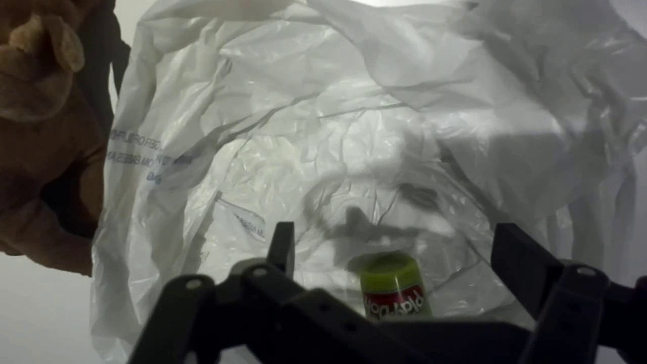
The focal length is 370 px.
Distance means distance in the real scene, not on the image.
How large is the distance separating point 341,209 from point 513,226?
0.381ft

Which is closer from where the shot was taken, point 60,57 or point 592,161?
point 592,161

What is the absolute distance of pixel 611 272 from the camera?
0.662ft

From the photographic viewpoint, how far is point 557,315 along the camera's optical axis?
0.290 ft

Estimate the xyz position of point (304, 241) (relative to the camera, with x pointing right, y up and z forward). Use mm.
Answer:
(-14, -40, 255)

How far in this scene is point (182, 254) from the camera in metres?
0.26

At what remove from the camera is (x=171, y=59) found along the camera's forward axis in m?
0.20

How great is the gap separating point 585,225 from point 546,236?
1.9 cm

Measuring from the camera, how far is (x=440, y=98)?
19.4 centimetres

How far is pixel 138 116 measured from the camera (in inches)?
8.42

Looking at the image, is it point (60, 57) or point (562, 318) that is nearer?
point (562, 318)

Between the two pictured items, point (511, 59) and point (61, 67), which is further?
point (61, 67)

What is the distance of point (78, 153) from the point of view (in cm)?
24.6

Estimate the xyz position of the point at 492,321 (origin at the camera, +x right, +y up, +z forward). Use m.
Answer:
(0.044, -0.036, 0.097)

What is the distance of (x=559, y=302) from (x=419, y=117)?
0.14m

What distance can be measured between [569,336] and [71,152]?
10.90 inches

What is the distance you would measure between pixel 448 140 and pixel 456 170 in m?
0.02

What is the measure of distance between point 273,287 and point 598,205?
0.577ft

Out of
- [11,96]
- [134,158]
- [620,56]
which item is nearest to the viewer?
[620,56]

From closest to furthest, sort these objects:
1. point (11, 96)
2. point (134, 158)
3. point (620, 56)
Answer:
point (620, 56) < point (11, 96) < point (134, 158)

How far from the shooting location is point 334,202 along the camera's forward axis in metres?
0.25

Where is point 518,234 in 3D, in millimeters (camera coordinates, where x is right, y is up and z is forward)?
(74, -19, 142)

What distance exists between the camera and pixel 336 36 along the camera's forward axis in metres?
0.20
